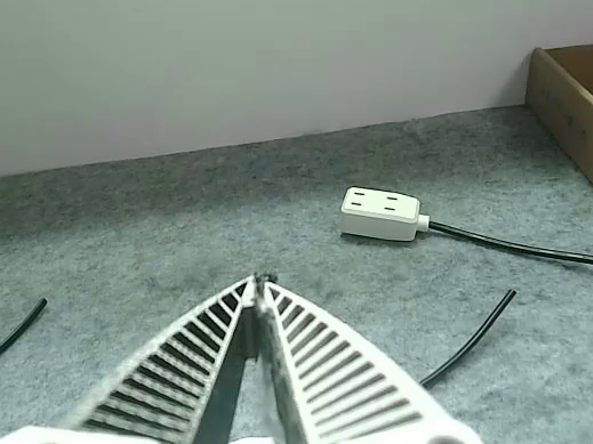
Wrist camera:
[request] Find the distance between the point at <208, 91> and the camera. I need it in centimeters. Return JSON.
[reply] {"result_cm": 44.1}
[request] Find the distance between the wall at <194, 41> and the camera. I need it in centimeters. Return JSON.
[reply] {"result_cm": 41.4}
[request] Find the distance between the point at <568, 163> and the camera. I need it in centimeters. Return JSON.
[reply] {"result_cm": 39.1}
